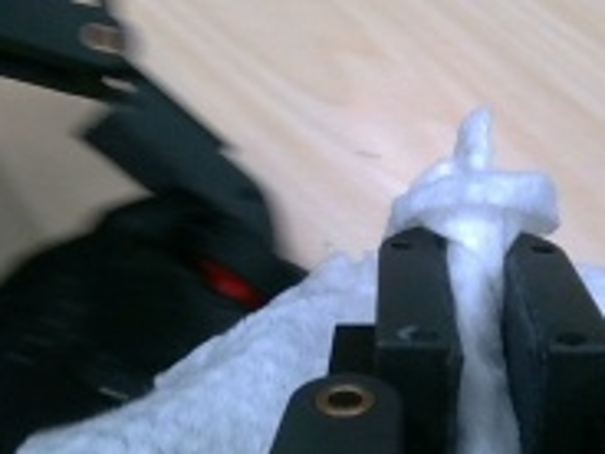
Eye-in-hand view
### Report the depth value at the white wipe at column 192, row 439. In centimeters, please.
Looks like 8.2 cm.

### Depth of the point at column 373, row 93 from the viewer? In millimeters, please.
Depth: 201 mm.

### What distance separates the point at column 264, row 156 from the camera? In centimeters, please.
The point at column 264, row 156 sits about 18.8 cm away.

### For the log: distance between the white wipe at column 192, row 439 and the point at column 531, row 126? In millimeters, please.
~144 mm

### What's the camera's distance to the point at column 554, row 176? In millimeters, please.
182 mm or so.

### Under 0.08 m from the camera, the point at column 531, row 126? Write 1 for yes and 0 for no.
0

